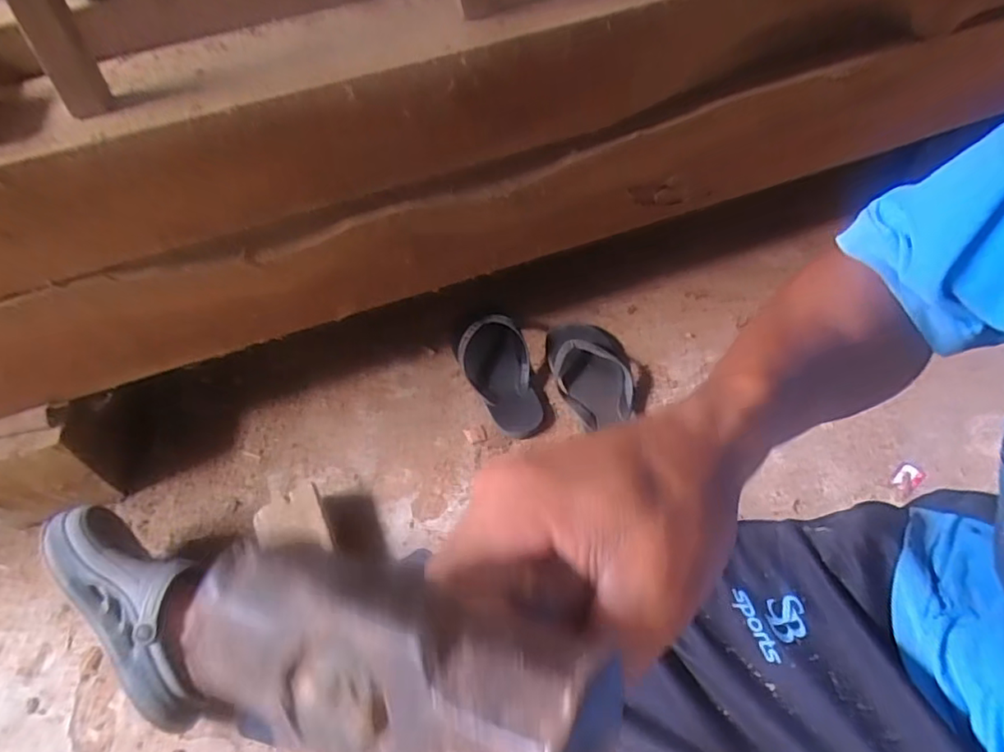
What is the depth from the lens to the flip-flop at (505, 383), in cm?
83.7
